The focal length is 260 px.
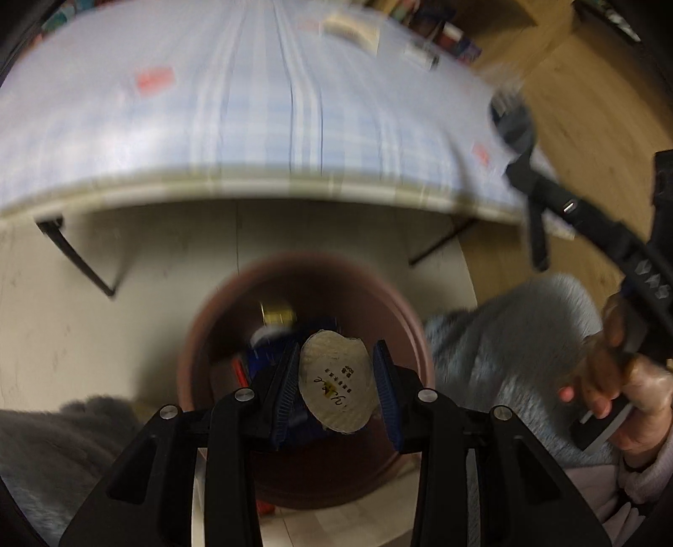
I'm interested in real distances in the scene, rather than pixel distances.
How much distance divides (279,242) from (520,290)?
528 mm

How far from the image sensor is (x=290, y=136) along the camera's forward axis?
111mm

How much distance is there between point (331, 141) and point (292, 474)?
0.30m

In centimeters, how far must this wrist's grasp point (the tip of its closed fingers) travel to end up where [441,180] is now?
12.8

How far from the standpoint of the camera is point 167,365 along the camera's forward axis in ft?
1.42

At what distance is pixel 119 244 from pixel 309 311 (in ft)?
1.62

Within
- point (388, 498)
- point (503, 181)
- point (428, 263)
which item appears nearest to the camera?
point (503, 181)

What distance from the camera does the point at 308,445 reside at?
1.005 feet

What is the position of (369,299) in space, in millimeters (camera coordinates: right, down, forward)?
(42, 23, 305)

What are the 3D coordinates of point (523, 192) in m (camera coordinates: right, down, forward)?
(0.100, -0.046, 0.105)

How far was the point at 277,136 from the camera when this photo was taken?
0.11 metres

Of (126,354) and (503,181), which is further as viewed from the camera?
(126,354)

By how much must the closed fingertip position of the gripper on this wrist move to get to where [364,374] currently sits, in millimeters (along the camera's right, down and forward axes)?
(14, 11, -13)

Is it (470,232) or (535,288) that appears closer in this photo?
(535,288)

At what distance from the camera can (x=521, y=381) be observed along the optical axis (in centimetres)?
19.3

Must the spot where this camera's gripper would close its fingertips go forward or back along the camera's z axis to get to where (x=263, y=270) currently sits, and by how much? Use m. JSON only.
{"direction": "forward", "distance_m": 0.106}

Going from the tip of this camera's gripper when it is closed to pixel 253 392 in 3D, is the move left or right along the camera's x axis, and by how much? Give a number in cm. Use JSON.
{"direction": "left", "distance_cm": 2.6}

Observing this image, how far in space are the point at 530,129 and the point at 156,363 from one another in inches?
24.91

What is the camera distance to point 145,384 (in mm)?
398

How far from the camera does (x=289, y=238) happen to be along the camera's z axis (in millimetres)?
642

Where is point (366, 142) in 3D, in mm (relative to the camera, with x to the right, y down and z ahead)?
(18, -76, 128)

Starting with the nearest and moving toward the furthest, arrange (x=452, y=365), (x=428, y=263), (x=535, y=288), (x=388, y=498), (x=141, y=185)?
(x=141, y=185), (x=535, y=288), (x=452, y=365), (x=388, y=498), (x=428, y=263)

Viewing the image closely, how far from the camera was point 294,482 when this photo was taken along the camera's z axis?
0.20 m

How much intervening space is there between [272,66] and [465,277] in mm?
927

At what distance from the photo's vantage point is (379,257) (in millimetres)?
735

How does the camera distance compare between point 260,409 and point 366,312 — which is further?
point 366,312

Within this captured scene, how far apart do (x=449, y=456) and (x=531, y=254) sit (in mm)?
126
